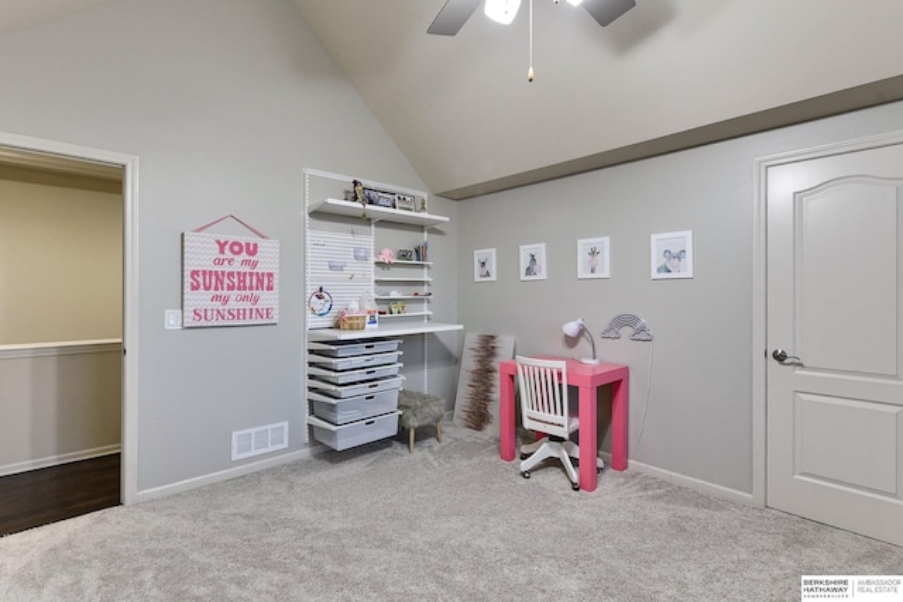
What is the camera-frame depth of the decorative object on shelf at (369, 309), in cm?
364.4
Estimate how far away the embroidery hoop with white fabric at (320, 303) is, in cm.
350.2
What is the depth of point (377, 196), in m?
3.760
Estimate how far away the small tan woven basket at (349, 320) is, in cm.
335.7
